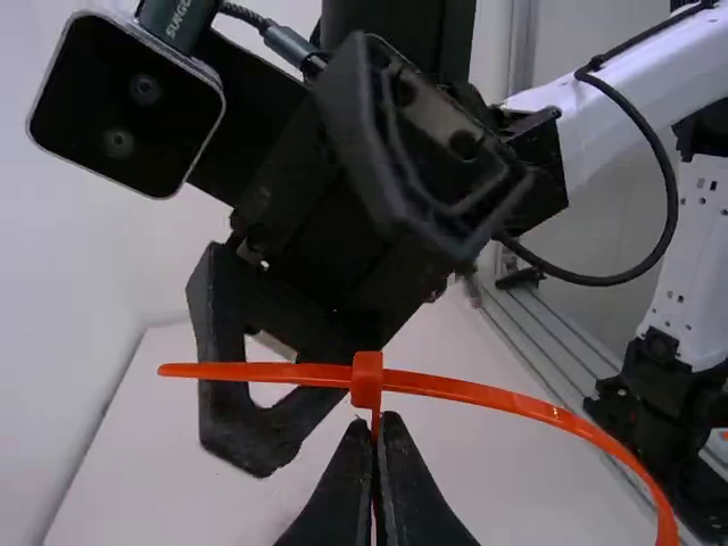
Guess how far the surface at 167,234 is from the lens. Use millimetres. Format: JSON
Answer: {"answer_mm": 859}
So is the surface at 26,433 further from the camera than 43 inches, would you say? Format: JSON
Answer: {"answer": false}
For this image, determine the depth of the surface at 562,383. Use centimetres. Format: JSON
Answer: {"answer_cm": 65.6}
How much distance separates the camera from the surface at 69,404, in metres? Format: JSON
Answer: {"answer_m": 0.626}
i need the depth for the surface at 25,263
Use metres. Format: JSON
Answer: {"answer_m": 0.583}
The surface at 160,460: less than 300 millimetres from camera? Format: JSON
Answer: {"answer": false}
